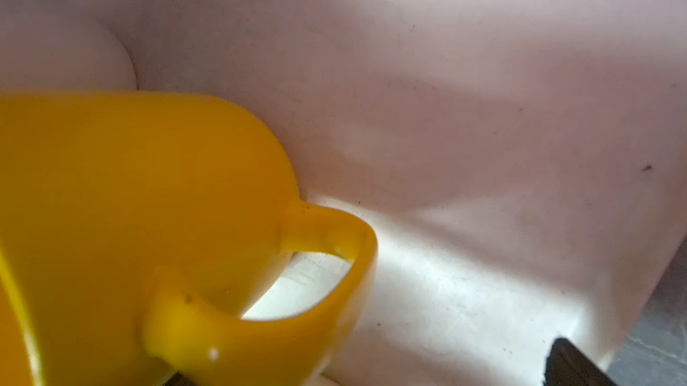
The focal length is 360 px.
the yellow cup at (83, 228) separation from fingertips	7.3 cm
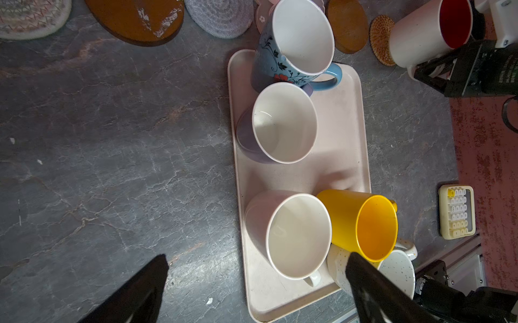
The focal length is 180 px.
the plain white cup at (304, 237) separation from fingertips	15.3 cm
